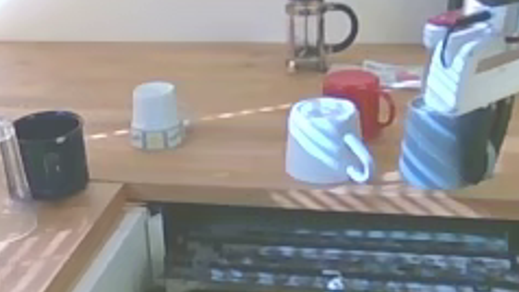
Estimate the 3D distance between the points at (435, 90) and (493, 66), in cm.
7.0
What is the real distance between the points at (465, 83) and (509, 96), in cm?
10.2
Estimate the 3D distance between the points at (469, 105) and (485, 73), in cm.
3.5
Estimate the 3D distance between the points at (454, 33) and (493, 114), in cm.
12.6
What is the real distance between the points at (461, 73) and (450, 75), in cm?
1.0
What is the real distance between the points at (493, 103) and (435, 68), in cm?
9.9
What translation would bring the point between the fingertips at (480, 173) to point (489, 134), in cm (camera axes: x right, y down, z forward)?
-0.4, -4.2, -3.8
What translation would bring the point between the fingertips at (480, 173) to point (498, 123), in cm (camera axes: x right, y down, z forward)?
0.6, -5.4, -3.4
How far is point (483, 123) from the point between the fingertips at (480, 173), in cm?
6.9
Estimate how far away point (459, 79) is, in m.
0.828
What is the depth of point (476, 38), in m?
0.833
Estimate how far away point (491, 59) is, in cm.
85.8
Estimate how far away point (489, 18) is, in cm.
84.2
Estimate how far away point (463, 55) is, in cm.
82.1
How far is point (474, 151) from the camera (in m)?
0.934
